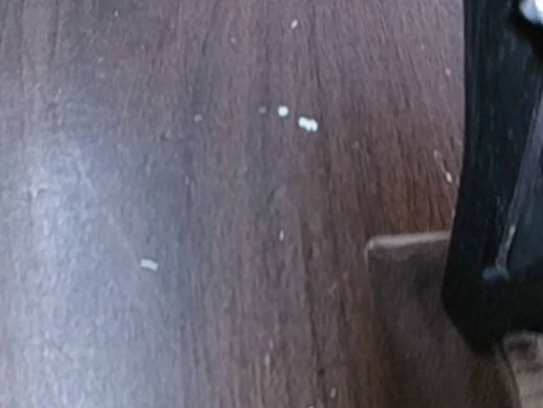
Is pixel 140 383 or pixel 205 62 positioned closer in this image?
pixel 140 383

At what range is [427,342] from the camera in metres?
0.107

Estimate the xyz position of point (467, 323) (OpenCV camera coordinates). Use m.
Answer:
(0.039, 0.025, 0.094)

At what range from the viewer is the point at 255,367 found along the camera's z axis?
104 millimetres

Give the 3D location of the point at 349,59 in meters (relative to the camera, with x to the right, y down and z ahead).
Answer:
(0.021, -0.039, 0.131)

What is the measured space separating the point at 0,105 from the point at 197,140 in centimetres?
5.6

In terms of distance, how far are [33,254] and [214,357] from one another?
0.048 metres

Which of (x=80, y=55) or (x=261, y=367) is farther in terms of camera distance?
(x=80, y=55)

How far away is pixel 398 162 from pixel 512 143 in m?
0.043

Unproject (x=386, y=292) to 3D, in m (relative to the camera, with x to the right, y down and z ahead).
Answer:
(0.026, 0.020, 0.111)

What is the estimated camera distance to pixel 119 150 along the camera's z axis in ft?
0.386

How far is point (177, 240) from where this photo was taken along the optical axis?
0.366 feet

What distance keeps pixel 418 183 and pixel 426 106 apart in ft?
0.076

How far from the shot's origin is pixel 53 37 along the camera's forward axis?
0.127 metres

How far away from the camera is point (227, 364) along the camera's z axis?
0.340 ft

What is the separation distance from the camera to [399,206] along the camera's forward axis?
118mm

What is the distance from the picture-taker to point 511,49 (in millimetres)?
72

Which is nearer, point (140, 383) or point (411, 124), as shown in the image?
point (140, 383)

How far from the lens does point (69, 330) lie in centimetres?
10.3

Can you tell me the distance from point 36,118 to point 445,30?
119mm

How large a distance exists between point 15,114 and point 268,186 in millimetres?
70
